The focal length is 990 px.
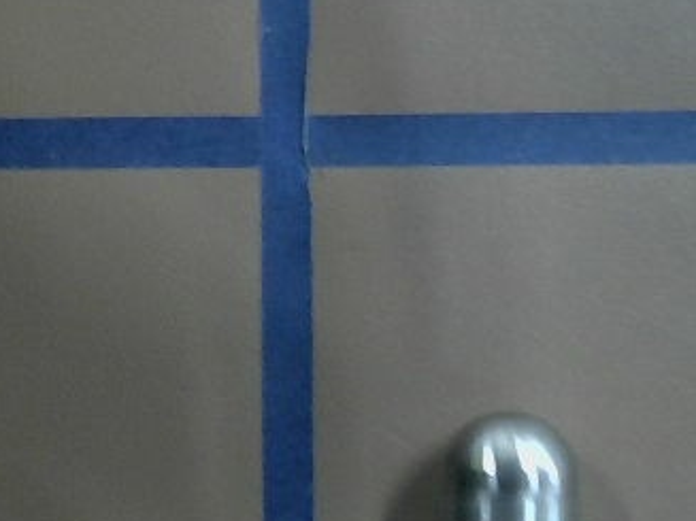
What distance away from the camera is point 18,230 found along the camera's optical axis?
198 mm

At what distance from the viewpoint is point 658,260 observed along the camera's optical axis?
6.99 inches

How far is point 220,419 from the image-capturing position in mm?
191

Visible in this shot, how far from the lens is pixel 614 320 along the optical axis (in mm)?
179

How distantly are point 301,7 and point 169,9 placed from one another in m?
0.025

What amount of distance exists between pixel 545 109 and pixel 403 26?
3.1 cm

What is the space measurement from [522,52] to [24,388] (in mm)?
114

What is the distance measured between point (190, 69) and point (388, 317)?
0.198 ft

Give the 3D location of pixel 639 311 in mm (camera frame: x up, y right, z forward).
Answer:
(-9, 54, 178)

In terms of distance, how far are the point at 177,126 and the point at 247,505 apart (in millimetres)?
73

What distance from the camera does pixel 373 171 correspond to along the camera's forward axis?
18.7 cm

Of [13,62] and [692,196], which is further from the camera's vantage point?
[13,62]

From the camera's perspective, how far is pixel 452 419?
0.183 metres

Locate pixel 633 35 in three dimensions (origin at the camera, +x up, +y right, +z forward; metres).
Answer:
(0.042, 0.053, 0.179)

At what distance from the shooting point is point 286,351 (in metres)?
0.189

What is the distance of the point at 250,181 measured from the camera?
0.191 meters

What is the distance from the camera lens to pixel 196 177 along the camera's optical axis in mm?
193

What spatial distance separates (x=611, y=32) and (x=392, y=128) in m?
0.044

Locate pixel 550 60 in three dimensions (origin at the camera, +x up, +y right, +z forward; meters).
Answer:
(0.037, 0.037, 0.182)
